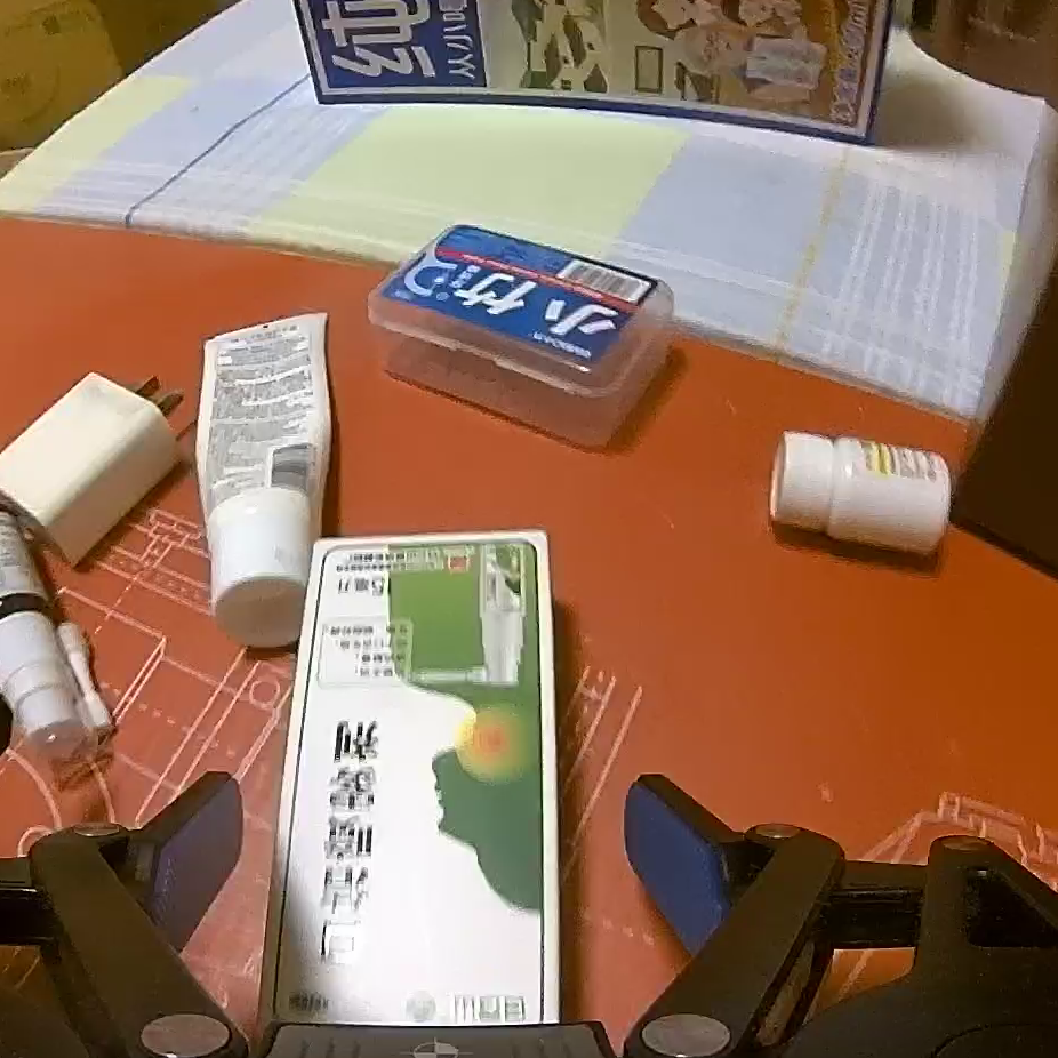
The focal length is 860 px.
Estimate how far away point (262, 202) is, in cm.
34.4
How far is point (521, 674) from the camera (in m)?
0.174
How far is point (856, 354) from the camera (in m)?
0.254
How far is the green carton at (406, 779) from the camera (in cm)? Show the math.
Physical span ≈ 5.4 cm
Edges: (282, 779), (556, 779)
Span in pixels = 556 - 282 = 274 px
Distance from the camera = focal length × physical span / span in pixels = 860 × 5.4 / 274 = 16.9 cm
